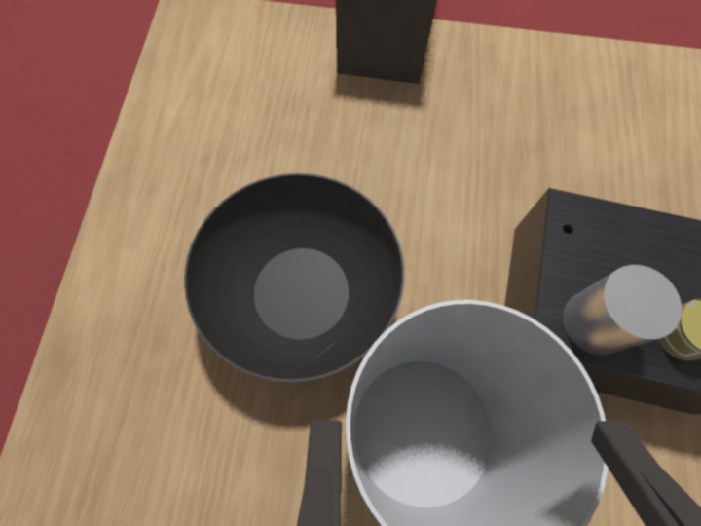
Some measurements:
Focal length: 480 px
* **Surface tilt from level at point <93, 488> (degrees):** 0
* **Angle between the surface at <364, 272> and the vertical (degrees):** 49
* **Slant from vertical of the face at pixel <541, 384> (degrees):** 1
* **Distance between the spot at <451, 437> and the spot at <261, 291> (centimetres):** 12
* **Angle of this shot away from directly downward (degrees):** 20
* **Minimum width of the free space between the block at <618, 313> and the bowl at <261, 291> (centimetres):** 6
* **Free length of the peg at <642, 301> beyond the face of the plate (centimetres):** 4
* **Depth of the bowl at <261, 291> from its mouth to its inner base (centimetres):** 4
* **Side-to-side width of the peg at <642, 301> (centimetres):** 3
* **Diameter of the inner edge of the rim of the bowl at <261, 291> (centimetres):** 10
